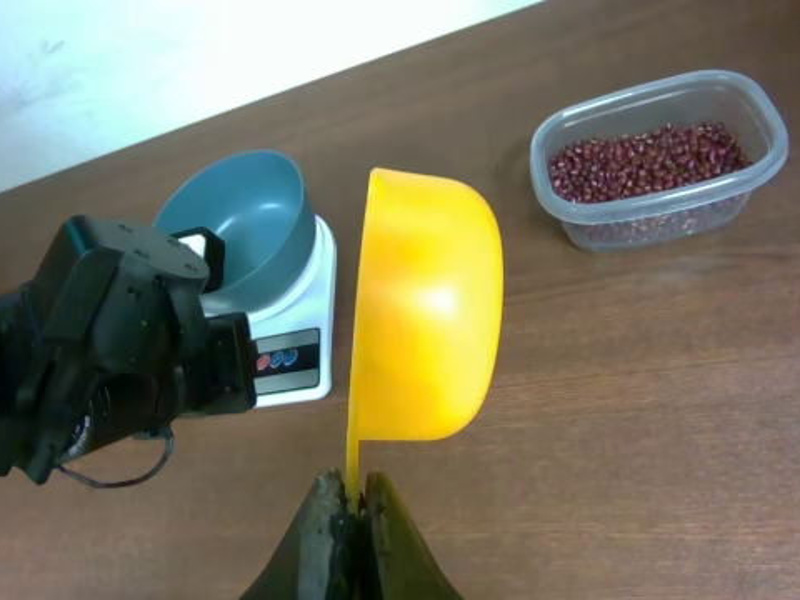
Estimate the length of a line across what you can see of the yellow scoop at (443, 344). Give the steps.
Real size ~ 2.7 cm
Endpoints: (354, 337), (495, 349)
Apparent size = sqrt((495 - 354)**2 + (349 - 337)**2) = 142 px
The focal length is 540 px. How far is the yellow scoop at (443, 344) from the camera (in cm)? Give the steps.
Distance from the camera = focal length * real size / apparent size = 540 * 2.7 / 142 = 10.3 cm
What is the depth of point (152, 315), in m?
0.262
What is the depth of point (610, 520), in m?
0.340
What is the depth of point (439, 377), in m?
0.099
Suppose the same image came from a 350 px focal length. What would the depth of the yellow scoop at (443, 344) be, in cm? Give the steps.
Distance from the camera = focal length * real size / apparent size = 350 * 2.7 / 142 = 6.7 cm
